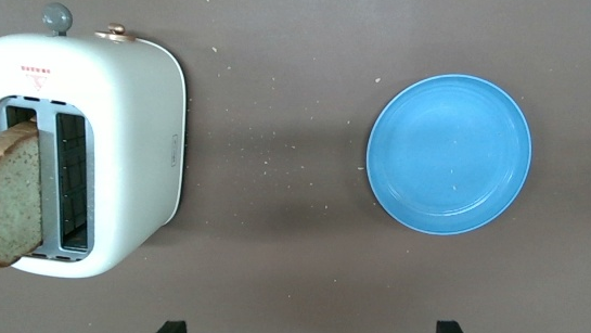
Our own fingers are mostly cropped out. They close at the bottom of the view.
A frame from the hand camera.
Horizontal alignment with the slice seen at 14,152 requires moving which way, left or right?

left

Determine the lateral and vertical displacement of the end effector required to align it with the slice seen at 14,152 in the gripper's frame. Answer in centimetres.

left: 25.1 cm / up: 6.2 cm

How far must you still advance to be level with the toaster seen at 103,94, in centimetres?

19.8 cm

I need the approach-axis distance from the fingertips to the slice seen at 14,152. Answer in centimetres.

17.6 cm

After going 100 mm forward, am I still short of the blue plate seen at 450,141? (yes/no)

yes

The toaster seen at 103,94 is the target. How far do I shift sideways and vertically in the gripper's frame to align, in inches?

left: 7.5 in / up: 4.3 in

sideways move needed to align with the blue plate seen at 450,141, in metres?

right: 0.146 m

